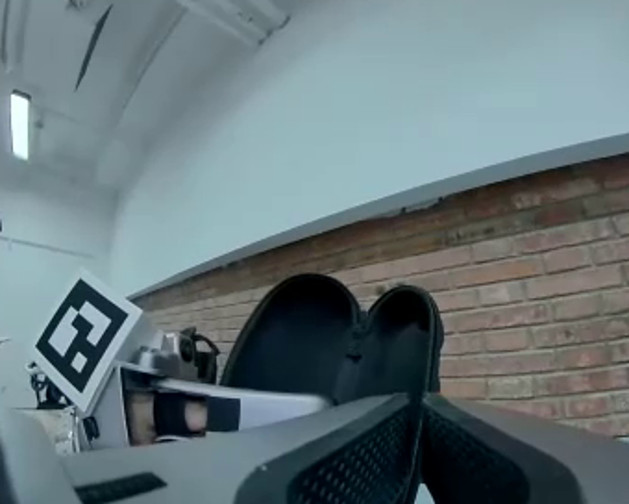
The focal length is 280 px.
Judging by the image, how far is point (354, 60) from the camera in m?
0.938

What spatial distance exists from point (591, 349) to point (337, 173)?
83.8cm

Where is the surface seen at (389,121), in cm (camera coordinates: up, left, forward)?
(38.2, -19.7, 75.7)

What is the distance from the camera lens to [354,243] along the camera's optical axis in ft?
3.030

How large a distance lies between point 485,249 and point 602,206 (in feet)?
1.022

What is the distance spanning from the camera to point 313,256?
105.0cm

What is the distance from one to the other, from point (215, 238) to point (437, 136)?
107.2cm

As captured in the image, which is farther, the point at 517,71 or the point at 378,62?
the point at 378,62

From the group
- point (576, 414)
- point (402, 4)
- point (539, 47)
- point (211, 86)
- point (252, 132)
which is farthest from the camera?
point (211, 86)

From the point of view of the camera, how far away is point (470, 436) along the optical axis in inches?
2.51

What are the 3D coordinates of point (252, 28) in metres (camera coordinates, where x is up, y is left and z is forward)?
(1.350, 0.475, 1.565)

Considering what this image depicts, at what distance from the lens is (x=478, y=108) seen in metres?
0.562

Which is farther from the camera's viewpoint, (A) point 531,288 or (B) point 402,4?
(B) point 402,4

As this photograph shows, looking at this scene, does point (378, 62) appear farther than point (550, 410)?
Yes

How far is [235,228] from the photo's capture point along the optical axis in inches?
48.65

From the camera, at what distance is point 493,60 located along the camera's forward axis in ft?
1.807

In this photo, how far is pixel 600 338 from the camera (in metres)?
0.372

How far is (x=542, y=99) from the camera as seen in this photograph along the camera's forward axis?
1.464ft

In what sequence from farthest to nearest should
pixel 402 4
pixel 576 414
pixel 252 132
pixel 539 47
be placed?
1. pixel 252 132
2. pixel 402 4
3. pixel 539 47
4. pixel 576 414

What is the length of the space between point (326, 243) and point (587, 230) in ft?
2.654

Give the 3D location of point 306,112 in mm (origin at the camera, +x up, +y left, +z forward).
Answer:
(533, 54, 1057)

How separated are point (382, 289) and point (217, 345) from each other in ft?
3.351

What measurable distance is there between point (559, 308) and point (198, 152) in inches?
76.49
